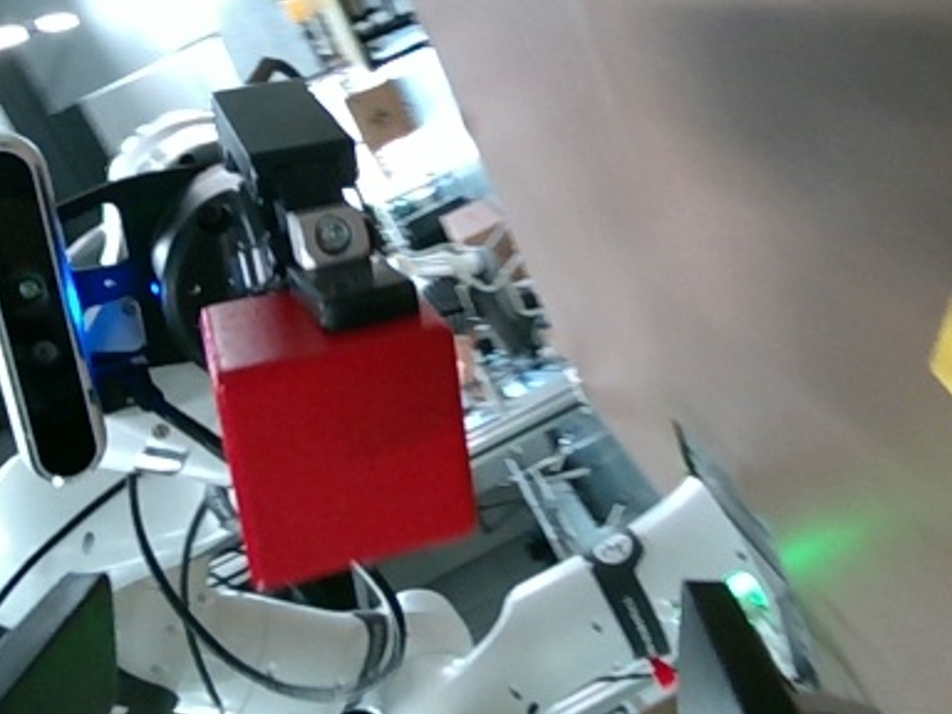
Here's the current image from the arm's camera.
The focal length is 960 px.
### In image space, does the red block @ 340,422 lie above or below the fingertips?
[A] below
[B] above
[B] above

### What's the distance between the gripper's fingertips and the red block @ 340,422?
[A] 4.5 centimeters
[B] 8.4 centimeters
[B] 8.4 centimeters

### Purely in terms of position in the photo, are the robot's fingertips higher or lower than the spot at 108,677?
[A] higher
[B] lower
[A] higher

